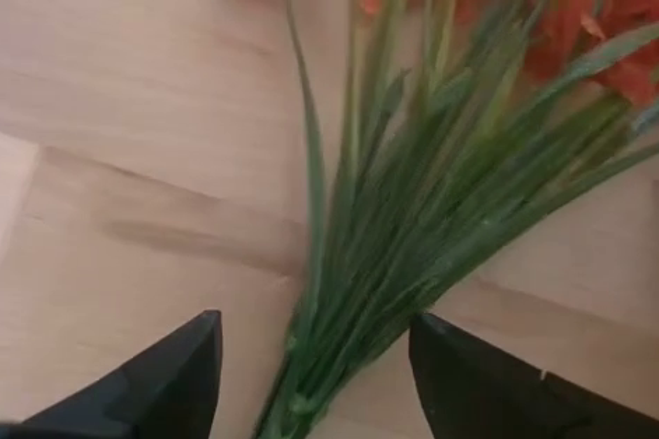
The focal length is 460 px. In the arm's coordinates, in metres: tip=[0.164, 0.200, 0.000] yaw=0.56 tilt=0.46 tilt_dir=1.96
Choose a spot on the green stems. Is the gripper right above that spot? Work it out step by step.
Green stems: pixel (391, 238)
Spot straight below the gripper: (316, 323)
Gap right in the image ≈ 0.020 m
Gap up in the image ≈ 0.022 m
Image right, in the arm's axes = (cos(yaw), sin(yaw)) = (cos(0.56), sin(0.56)) = (0.847, 0.531)
Image up, in the arm's axes = (-sin(yaw), cos(yaw)) = (-0.531, 0.847)
Move = gap right * image right + gap up * image up = 0.020 * (0.847, 0.531) + 0.022 * (-0.531, 0.847) = (0.005, 0.029) m
Goal = tip + move = (0.164, 0.200) + (0.005, 0.029) = (0.169, 0.229) m
Distance to move = sqrt(0.005^2 + 0.029^2) = 0.029 m
Lined up (within 0.02 m)? 0.029 >= 0.02, so no
